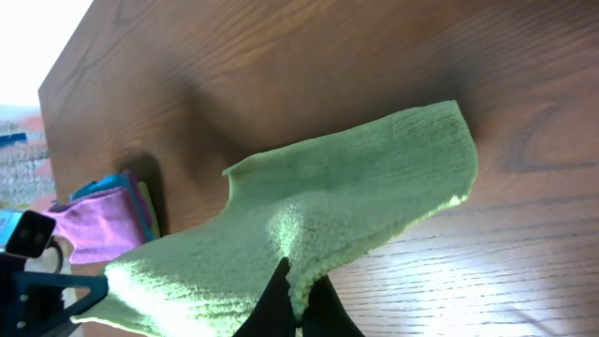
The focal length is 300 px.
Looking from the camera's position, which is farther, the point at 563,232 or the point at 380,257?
the point at 380,257

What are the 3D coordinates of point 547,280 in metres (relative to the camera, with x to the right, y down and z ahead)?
(0.194, 0.088, 0.233)

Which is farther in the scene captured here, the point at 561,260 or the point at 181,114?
the point at 181,114

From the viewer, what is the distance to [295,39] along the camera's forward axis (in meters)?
0.35

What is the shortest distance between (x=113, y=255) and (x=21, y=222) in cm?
24.2

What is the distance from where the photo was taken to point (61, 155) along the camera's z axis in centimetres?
80.8

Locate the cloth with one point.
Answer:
(356, 196)

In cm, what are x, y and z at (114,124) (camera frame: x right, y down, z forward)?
(-37.5, -8.7, 62.1)

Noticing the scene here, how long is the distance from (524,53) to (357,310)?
284 millimetres

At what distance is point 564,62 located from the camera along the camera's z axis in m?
0.22

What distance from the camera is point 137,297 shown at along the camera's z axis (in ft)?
0.74

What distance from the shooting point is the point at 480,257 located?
258mm

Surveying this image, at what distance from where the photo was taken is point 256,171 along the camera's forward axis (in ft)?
1.25

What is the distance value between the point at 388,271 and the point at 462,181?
0.420ft

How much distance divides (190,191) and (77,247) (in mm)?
236

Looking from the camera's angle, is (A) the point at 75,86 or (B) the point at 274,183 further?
(A) the point at 75,86

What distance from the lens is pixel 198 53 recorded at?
0.45 meters

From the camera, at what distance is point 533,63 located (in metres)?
0.23
